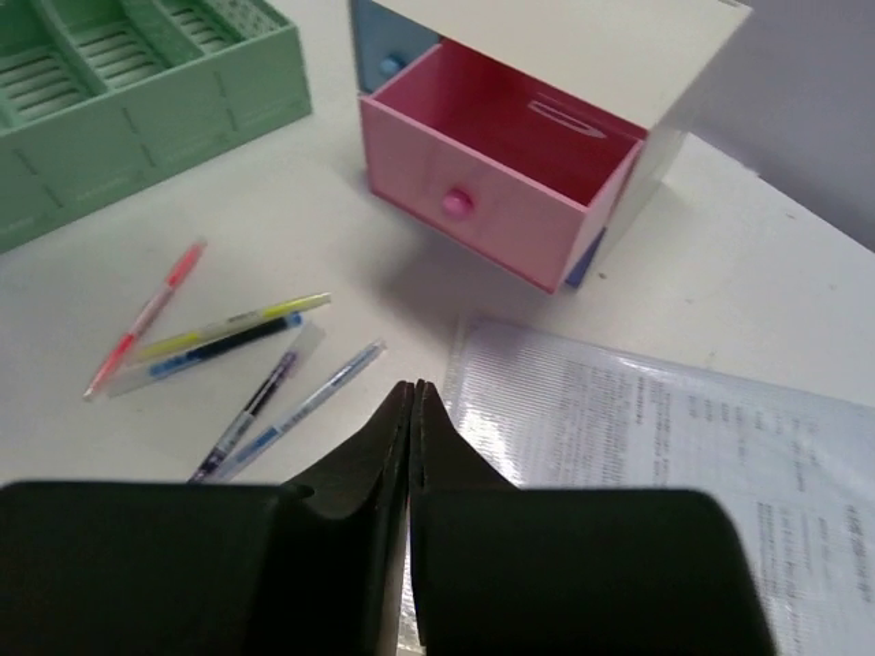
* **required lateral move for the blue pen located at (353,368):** left
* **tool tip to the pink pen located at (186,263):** 351 mm
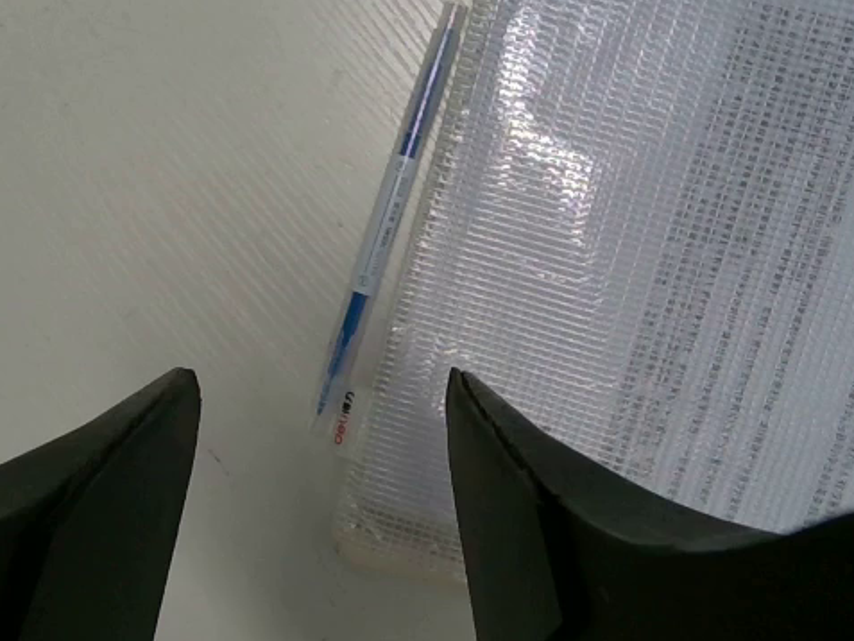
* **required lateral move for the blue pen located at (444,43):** right
